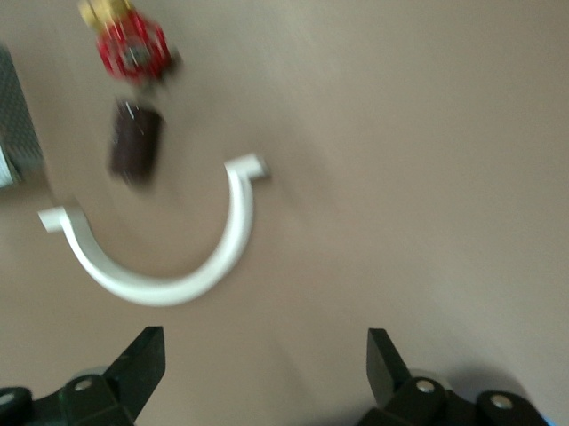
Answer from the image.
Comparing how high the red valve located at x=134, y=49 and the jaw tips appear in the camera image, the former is higher.
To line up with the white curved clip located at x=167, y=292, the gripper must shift left.
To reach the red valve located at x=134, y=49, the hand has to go left.
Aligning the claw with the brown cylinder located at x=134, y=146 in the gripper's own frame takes 11 cm to the left and 11 cm up.
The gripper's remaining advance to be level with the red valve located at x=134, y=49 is 10 cm.
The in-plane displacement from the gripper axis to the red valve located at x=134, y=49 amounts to 10 cm to the left and 18 cm up.
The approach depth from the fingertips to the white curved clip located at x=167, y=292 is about 12 cm.
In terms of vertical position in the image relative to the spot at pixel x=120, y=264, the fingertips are further down.
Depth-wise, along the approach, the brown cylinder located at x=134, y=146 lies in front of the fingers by 12 cm.
